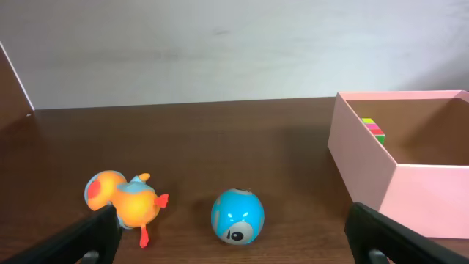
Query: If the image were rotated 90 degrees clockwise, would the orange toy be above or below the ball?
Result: above
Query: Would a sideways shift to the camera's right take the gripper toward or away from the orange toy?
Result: away from
